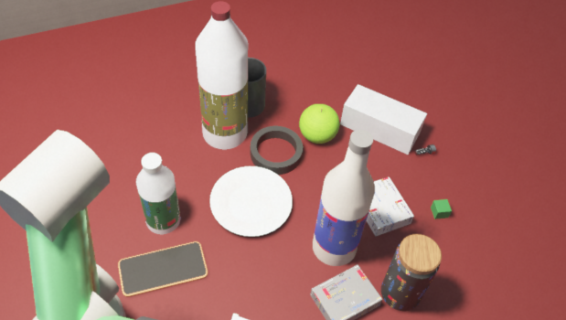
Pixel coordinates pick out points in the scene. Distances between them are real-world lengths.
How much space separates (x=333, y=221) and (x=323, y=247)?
3.55 inches

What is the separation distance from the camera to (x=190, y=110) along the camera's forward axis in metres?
1.22

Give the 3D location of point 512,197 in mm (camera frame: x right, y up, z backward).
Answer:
(418, -69, -1137)

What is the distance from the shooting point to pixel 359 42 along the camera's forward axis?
1.36m

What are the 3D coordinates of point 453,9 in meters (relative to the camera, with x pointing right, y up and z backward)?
(0.400, 0.354, -1.445)

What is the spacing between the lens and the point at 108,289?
85.5 cm

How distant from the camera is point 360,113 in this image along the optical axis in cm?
116.6

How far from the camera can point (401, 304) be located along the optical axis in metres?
0.97

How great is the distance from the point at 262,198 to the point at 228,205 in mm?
64

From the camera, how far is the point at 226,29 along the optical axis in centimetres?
95.8

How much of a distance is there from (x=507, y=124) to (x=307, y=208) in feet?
1.50

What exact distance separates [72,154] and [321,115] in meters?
0.64

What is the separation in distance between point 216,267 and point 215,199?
0.13m

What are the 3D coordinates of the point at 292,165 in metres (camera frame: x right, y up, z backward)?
(0.017, -0.011, -1.131)

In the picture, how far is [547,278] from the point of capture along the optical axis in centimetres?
104.4

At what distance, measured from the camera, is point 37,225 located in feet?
1.80

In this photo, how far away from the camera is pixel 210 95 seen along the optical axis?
1049 millimetres
